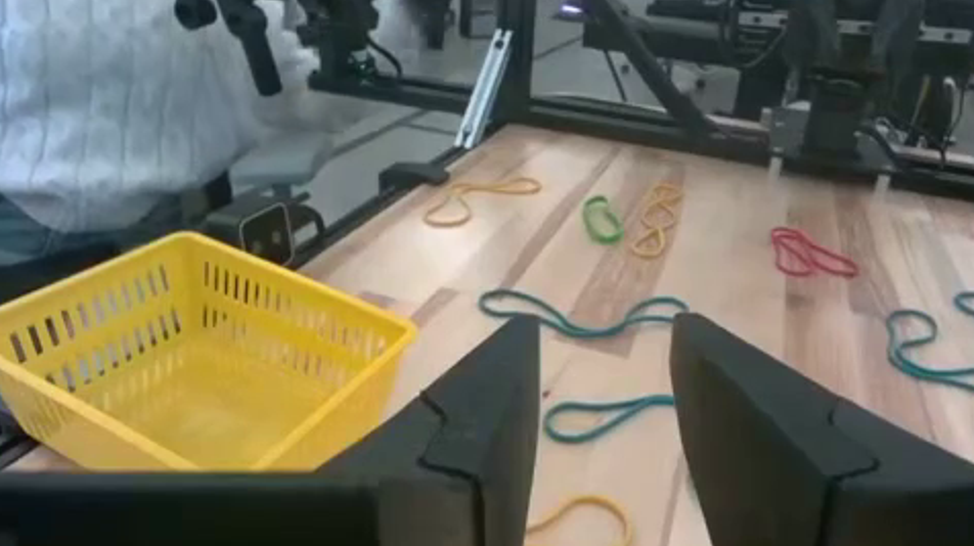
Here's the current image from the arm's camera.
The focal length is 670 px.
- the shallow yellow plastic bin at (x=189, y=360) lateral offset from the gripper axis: 19.0 cm left
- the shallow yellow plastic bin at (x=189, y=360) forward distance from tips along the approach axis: 19.1 cm
